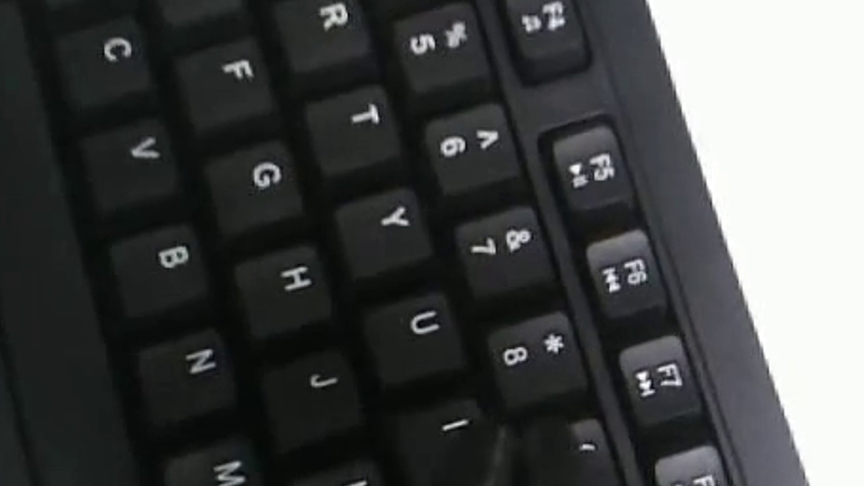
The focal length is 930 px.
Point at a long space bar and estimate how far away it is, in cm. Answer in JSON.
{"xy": [86, 473], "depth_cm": 15.7}
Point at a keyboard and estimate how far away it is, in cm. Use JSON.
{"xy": [302, 183], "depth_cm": 16.4}
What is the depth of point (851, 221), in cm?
18.5
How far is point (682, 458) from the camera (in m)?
0.157
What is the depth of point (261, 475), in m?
0.156
